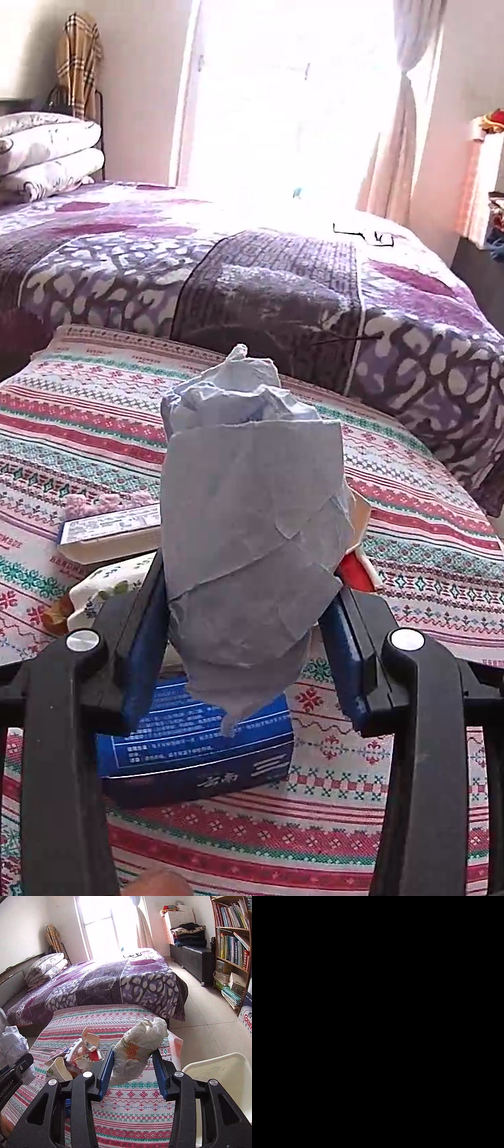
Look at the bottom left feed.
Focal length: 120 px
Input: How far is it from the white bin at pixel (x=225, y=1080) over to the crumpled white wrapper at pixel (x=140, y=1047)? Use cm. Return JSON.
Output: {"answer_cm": 41.7}
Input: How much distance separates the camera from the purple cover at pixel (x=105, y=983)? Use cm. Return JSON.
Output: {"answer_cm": 57.9}
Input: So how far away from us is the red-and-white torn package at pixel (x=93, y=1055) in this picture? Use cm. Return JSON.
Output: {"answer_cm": 27.2}
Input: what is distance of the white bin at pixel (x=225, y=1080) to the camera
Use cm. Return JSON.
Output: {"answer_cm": 27.4}
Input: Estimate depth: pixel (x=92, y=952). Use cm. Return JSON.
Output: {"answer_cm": 232.7}
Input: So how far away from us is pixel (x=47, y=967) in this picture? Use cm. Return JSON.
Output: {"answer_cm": 133.0}
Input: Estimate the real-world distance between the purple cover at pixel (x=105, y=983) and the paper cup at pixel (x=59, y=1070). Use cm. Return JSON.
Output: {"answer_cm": 45.8}
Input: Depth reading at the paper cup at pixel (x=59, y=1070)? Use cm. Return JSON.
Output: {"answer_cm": 25.7}
